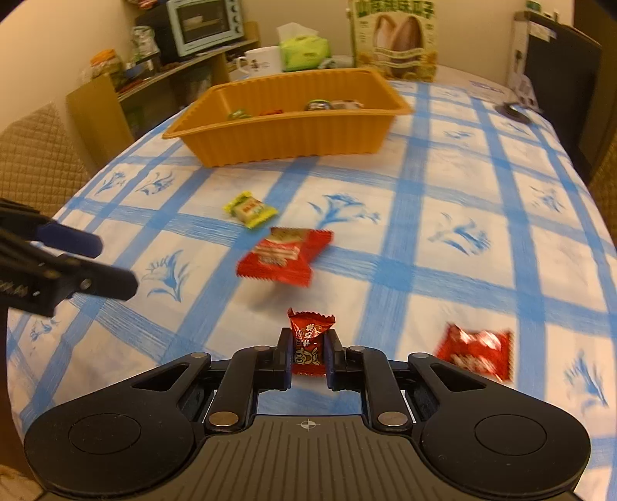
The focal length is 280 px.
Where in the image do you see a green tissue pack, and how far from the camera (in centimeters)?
[304, 52], 60.4 centimeters

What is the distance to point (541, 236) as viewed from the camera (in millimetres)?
215

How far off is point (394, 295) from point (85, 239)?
0.23 metres

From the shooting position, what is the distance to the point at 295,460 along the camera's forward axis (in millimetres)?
45

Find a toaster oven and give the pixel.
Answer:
(204, 23)

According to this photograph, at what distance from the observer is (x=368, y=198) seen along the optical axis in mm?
263

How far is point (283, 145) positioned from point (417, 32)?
46.4 centimetres

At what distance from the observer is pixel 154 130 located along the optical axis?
1.568 feet

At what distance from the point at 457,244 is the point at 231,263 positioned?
0.19m

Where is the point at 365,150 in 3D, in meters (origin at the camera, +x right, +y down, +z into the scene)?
(0.067, -0.134, 0.310)

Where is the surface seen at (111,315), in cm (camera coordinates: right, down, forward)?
(-16.9, 4.3, 20.5)

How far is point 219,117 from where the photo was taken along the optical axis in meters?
0.40

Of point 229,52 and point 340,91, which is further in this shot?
point 229,52

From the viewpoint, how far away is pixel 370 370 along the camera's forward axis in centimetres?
7.9

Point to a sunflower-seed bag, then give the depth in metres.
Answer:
(395, 39), 0.450 metres

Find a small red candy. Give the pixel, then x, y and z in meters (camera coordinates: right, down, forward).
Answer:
[308, 342], at (0.000, 0.035, 0.128)

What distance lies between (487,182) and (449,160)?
0.05 meters

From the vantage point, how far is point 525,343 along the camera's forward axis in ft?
0.51

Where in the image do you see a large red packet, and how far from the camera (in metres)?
[285,256], 0.181 metres

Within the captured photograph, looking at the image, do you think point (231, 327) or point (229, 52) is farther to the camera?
point (229, 52)

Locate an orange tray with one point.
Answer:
(285, 135)

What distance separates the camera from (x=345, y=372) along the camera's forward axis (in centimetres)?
8.8

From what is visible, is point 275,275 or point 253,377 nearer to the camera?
point 253,377
